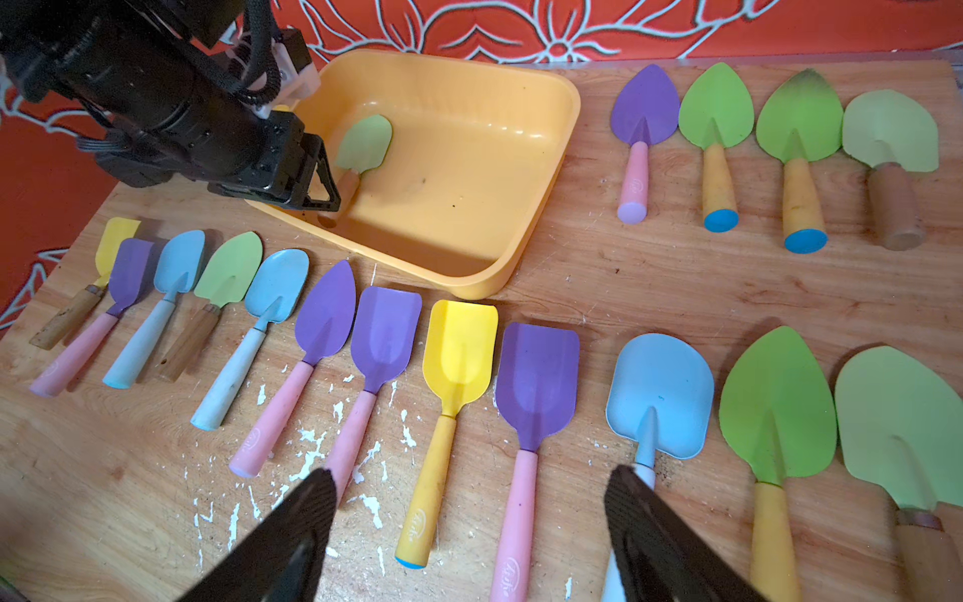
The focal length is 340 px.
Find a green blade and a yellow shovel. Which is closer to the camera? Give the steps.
Green blade: pixel (717, 116), depth ≈ 37.1 cm
Yellow shovel: pixel (122, 227), depth ≈ 50.1 cm
Compare the depths: 37.1 < 50.1
Answer: green blade
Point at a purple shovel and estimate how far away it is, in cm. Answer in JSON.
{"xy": [326, 316], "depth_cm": 38.0}
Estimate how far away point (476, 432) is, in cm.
30.4
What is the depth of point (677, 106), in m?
0.38
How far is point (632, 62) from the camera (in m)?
0.45
